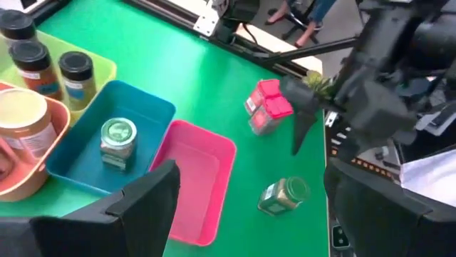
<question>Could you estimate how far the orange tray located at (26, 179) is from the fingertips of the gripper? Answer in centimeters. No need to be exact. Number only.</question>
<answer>31</answer>
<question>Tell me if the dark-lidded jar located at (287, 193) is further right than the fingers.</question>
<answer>Yes</answer>
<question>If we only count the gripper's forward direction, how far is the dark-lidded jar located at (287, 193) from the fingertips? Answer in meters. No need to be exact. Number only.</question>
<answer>0.22</answer>
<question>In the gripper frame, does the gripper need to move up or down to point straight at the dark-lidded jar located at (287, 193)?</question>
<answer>down</answer>
